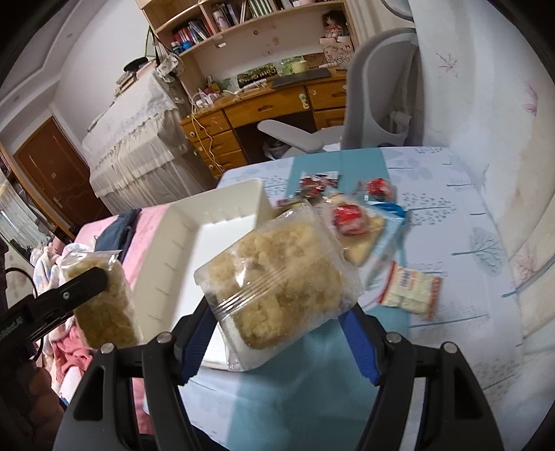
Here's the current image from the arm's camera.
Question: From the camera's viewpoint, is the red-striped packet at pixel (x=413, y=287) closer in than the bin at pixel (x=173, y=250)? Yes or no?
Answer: yes

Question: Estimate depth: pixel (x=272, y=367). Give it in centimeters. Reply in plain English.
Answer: In this image, the depth of pixel (x=272, y=367) is roughly 25.9cm.

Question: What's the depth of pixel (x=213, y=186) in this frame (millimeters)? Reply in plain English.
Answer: The range from the camera to pixel (x=213, y=186) is 1596mm.

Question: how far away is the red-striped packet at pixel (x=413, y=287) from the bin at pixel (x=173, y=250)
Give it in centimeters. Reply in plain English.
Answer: The bin at pixel (x=173, y=250) and the red-striped packet at pixel (x=413, y=287) are 46.7cm apart.

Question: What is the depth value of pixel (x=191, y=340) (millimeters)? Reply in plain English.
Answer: Relative to the camera, pixel (x=191, y=340) sits at a depth of 75mm.

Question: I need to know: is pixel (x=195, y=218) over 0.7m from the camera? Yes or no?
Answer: no

